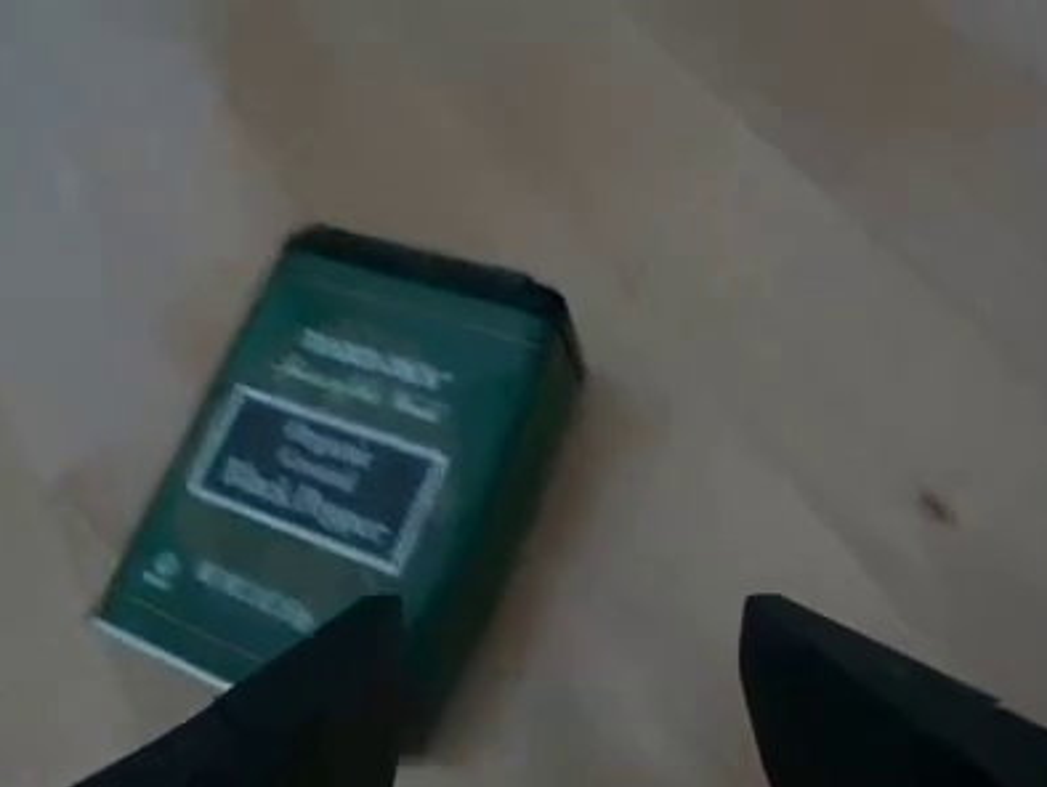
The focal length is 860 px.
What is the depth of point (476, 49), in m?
0.210
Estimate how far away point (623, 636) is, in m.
0.154
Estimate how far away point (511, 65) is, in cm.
20.5
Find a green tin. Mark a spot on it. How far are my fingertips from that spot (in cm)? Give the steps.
Where the fingertips would meet: at (574, 629), depth ≈ 10.9 cm
Green tin: at (352, 482), depth ≈ 14.5 cm
Forward = object depth - fingertip depth = 14.5 - 10.9 = 3.6 cm
Right of the fingertips ≈ -3.4 cm
Down from the fingertips ≈ -1.9 cm
Distance = √(forward² + right² + down²) = √(3.6² + (-3.4)² + (-1.9)²) = 5.3 cm
